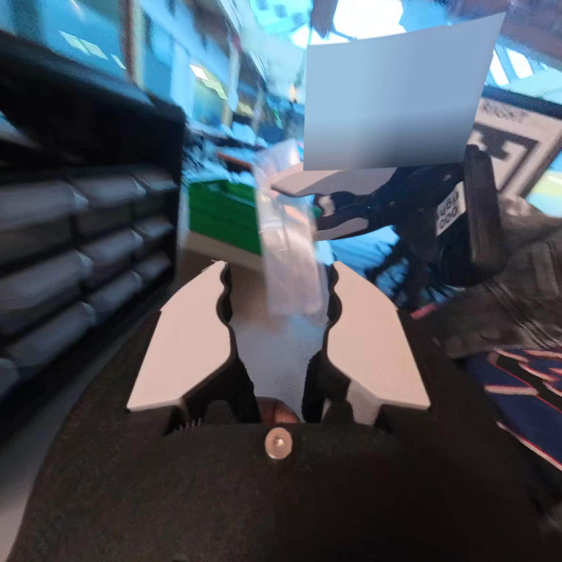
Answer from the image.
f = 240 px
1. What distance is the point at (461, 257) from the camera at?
Maybe 17.4 cm.
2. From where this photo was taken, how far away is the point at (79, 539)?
Estimated at 3.8 cm.
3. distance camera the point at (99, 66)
396.9 cm.
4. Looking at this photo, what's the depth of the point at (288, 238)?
Close to 17.0 cm.
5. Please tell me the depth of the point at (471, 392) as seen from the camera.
Looks like 6.2 cm.
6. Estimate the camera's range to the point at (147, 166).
Roughly 22.1 cm.
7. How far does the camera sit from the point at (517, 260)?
27.6 cm.
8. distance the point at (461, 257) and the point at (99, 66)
~612.4 cm
